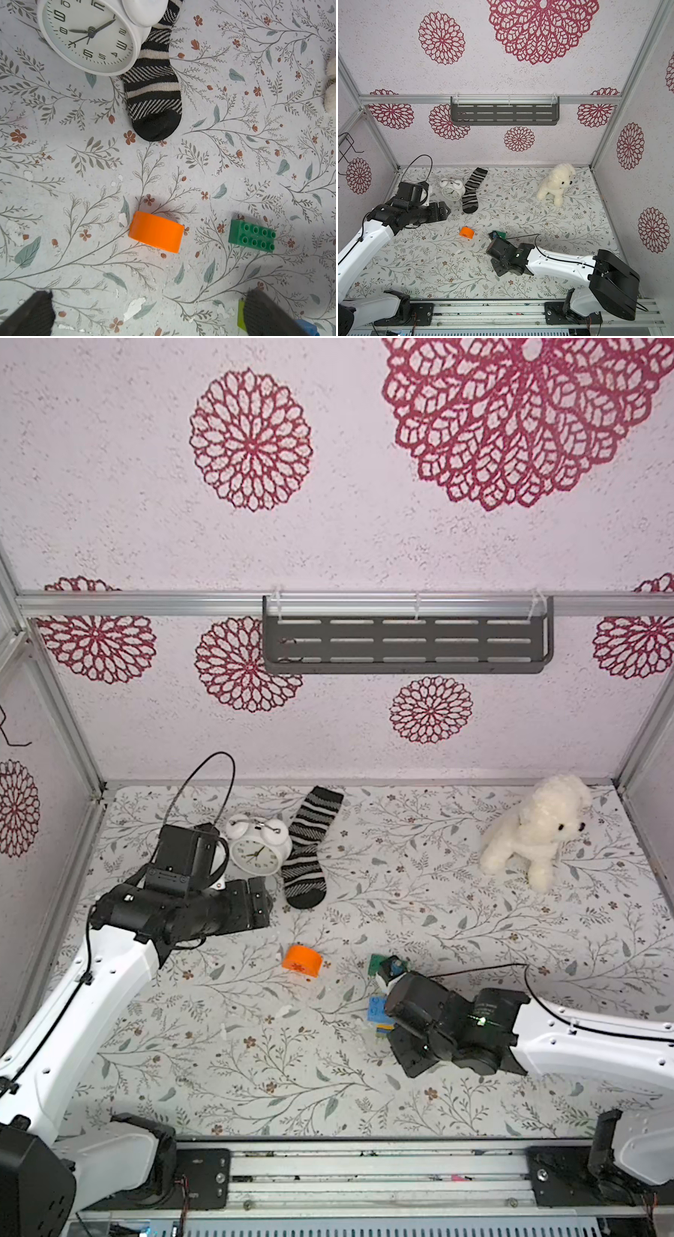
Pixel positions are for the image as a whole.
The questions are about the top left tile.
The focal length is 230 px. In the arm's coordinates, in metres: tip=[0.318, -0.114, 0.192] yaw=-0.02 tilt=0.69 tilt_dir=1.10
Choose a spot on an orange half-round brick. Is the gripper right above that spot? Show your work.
Orange half-round brick: at (157, 232)
Going straight down, the gripper lands at: (100, 240)
Error right in the picture ≈ 0.058 m
Error up in the picture ≈ 0.010 m
Picture right, in the arm's axes = (cos(yaw), sin(yaw)) = (cos(-0.02), sin(-0.02)) = (1.000, -0.020)
Picture up, in the arm's axes = (-sin(yaw), cos(yaw)) = (0.020, 1.000)
Move = error right × picture right + error up × picture up = 0.058 × (1.000, -0.020) + 0.010 × (0.020, 1.000) = (0.058, 0.009) m
Target = tip + move = (0.318, -0.114) + (0.058, 0.009) = (0.376, -0.105) m
Length of the move = √(0.058² + 0.009²) = 0.059 m
Lined up (within 0.02 m)? 0.059 ≥ 0.02, so no
